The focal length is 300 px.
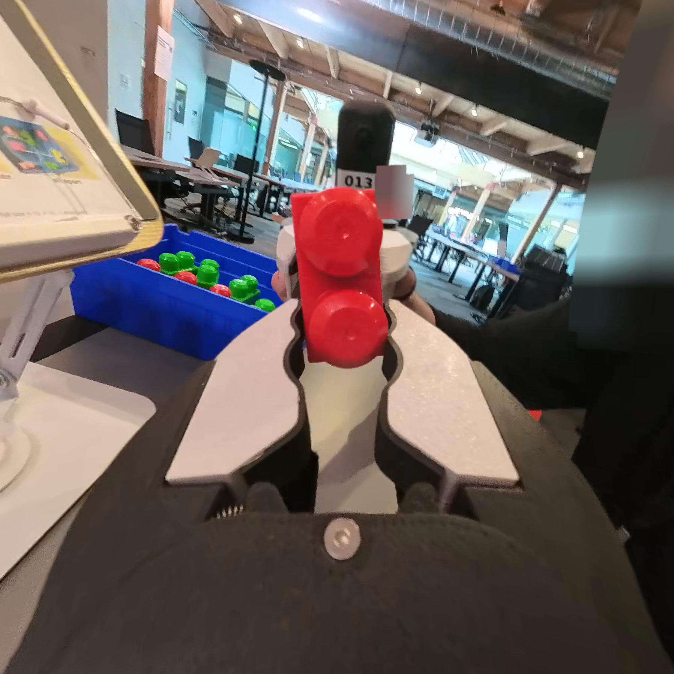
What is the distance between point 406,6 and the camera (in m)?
2.726

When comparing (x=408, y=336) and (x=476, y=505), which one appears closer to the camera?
(x=476, y=505)

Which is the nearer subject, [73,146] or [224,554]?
[224,554]

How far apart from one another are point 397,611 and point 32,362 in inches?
15.90

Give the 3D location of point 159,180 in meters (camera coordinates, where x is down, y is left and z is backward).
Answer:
(-1.236, 1.399, -2.381)

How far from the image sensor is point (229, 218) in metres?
4.325

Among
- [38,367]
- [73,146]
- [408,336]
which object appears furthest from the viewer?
[38,367]

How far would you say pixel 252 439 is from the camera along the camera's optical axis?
0.070 metres

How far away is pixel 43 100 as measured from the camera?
0.212 metres

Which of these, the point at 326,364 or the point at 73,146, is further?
the point at 326,364

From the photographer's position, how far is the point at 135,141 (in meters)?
3.042

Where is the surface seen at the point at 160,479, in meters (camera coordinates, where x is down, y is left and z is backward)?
(0.029, 0.036, -0.063)

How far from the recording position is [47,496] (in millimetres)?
213

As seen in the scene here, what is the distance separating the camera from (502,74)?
129.20 inches

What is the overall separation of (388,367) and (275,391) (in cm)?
4.0

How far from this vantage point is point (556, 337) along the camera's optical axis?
36.0 centimetres

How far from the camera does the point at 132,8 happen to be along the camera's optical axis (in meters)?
4.508

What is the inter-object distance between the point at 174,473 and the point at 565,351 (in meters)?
0.421

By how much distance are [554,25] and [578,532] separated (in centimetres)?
479.8

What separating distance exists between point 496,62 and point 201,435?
4757 mm

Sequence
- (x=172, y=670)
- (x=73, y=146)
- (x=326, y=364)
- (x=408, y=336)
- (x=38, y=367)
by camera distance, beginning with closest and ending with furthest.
1. (x=172, y=670)
2. (x=408, y=336)
3. (x=73, y=146)
4. (x=38, y=367)
5. (x=326, y=364)

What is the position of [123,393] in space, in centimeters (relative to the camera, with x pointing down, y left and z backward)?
(5.6, 21.1, -30.6)

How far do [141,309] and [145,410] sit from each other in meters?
0.136
